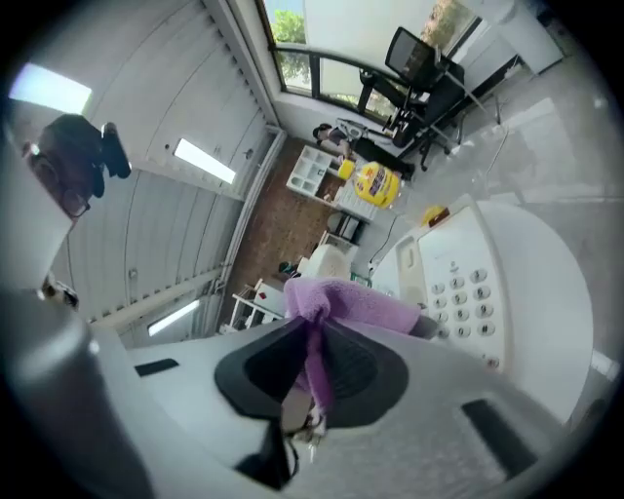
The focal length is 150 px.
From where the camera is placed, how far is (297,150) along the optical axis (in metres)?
3.244

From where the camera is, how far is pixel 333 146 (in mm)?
3014

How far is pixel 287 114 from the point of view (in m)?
2.423

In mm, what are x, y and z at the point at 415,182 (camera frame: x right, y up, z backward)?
(1306, 806, -1583)

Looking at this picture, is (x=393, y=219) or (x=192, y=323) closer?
(x=393, y=219)

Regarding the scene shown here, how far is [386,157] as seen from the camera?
172.9 cm

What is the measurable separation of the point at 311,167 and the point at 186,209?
2573 mm

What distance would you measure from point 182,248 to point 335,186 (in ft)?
10.984

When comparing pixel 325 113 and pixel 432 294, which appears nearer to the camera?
pixel 432 294

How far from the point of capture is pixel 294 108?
7.167 ft

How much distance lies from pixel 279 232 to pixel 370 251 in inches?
86.16

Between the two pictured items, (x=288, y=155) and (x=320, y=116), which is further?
(x=288, y=155)

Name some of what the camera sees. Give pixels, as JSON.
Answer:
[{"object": "cloth", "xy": [342, 302]}, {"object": "keypad", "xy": [468, 282]}]

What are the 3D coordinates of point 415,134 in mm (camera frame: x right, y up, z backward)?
(1123, 1220, -1197)

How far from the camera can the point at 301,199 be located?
11.066 ft

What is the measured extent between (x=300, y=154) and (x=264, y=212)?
1.690 metres

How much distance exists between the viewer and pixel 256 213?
11.326ft

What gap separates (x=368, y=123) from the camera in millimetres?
2053
